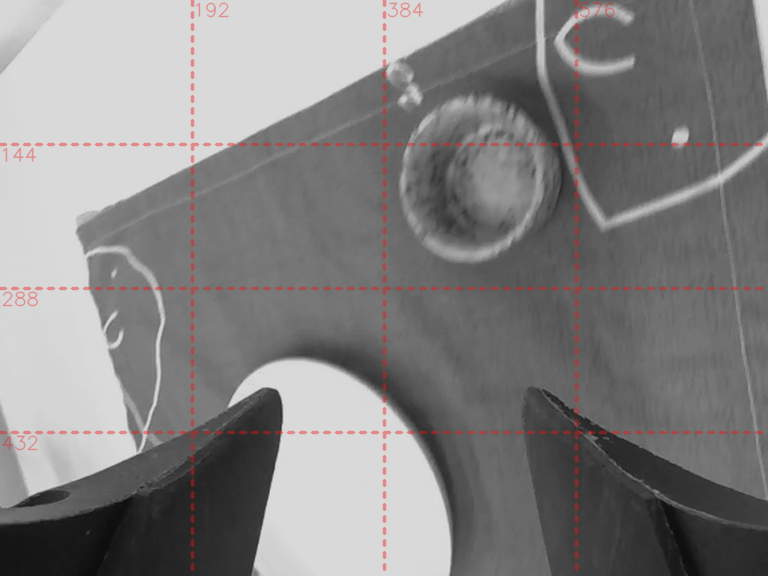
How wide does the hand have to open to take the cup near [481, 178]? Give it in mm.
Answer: roughly 74 mm
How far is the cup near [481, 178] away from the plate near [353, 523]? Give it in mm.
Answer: roughly 250 mm
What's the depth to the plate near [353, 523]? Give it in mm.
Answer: roughly 369 mm
